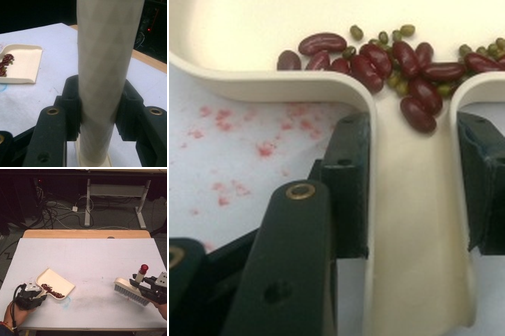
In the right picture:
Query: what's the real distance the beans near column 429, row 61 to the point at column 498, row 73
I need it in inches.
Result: 1.1 in.
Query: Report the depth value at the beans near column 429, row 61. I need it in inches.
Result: 4.3 in.
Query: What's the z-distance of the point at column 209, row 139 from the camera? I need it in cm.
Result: 12.9 cm.
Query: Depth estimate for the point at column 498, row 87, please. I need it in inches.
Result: 3.6 in.
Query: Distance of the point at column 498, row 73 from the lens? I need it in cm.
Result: 8.7 cm.
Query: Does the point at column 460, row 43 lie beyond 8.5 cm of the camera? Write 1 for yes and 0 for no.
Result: 1
